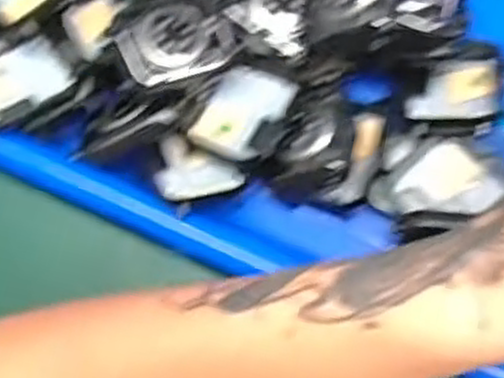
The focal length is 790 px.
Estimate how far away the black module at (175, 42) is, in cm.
29.9
